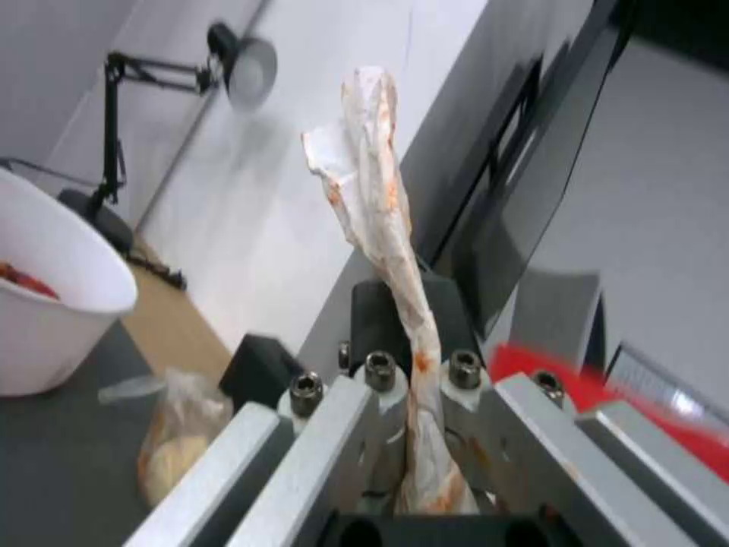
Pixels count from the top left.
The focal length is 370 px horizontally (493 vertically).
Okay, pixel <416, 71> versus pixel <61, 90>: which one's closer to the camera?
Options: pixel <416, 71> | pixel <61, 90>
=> pixel <416, 71>
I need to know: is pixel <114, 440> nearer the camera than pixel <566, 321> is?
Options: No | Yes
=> Yes
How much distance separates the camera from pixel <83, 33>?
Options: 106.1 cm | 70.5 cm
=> 106.1 cm
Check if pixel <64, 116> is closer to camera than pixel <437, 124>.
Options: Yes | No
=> No
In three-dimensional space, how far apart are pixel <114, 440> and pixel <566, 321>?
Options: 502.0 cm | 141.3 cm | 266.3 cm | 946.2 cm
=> 141.3 cm
